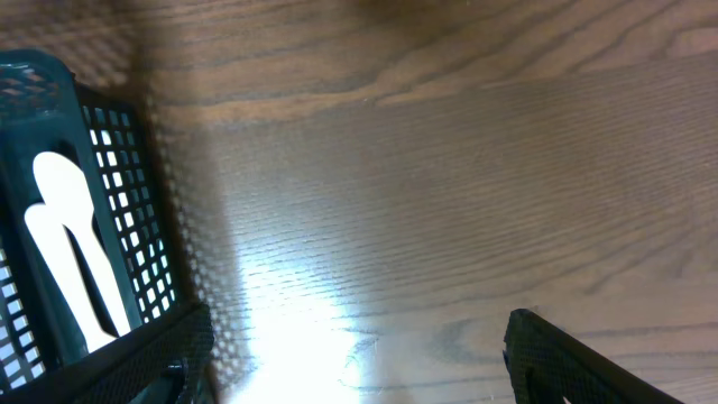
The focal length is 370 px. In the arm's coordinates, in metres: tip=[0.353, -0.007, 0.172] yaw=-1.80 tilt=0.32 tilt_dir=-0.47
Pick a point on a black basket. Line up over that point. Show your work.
Black basket: at (53, 130)
Going straight down, the gripper lands at: (337, 218)
Gap right in the image ≈ -0.196 m
Gap up in the image ≈ 0.062 m
Image right, in the arm's axes = (cos(yaw), sin(yaw)) = (cos(-1.80), sin(-1.80)) = (-0.227, -0.974)
Image up, in the arm's axes = (-sin(yaw), cos(yaw)) = (0.974, -0.227)
Move = gap right × image right + gap up × image up = -0.196 × (-0.227, -0.974) + 0.062 × (0.974, -0.227) = (0.105, 0.177) m
New position = tip + move = (0.353, -0.007) + (0.105, 0.177) = (0.458, 0.170) m
Length of the move = √(0.105² + 0.177²) = 0.206 m
Already lined up (within 0.02 m)? 0.206 ≥ 0.02, so no
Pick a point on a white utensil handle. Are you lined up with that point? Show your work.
White utensil handle: at (48, 233)
Going straight down, the gripper lands at: (337, 218)
Gap right in the image ≈ -0.202 m
Gap up in the image ≈ -0.009 m
Image right, in the arm's axes = (cos(yaw), sin(yaw)) = (cos(-1.80), sin(-1.80)) = (-0.227, -0.974)
Image up, in the arm's axes = (-sin(yaw), cos(yaw)) = (0.974, -0.227)
Move = gap right × image right + gap up × image up = -0.202 × (-0.227, -0.974) + (-0.009) × (0.974, -0.227) = (0.037, 0.199) m
New position = tip + move = (0.353, -0.007) + (0.037, 0.199) = (0.390, 0.192) m
Length of the move = √(0.037² + 0.199²) = 0.202 m
Lined up (within 0.02 m)? 0.202 ≥ 0.02, so no
